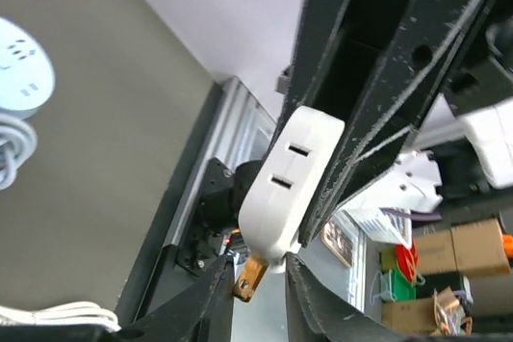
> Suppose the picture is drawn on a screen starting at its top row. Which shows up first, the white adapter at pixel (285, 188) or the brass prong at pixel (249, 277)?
The white adapter
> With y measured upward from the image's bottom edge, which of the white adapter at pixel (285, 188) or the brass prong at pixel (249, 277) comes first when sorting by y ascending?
The brass prong
